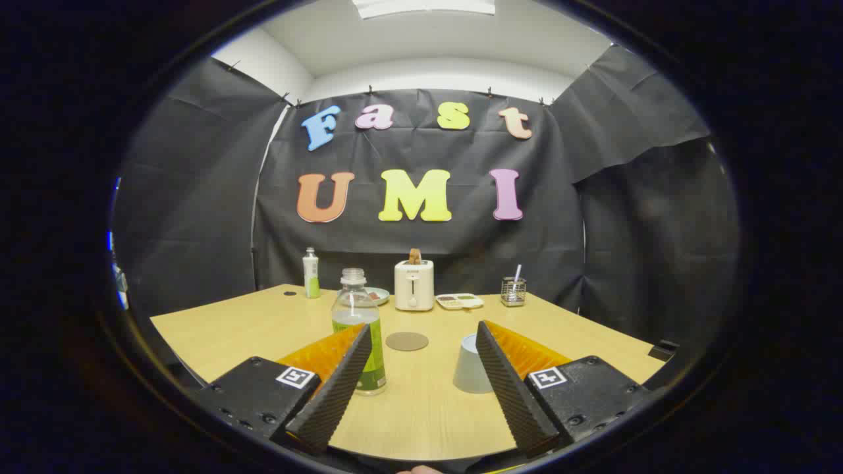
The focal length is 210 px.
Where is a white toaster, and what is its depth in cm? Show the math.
Position in the image: (413, 284)
Opposite edges: (394, 285), (433, 285)
Size in the image = 433 - 394 = 39 px
Physical size ~ 12.0 cm
Distance = focal length * physical size / size in the image = 210 * 12.0 / 39 = 64.6 cm
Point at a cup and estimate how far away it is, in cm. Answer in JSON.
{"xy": [471, 365], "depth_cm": 22.5}
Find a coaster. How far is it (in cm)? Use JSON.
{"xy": [407, 342], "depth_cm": 40.6}
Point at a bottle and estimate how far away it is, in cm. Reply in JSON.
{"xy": [376, 358], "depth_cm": 21.6}
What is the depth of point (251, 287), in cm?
80.3
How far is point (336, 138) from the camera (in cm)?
96.8
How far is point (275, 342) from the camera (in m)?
0.30
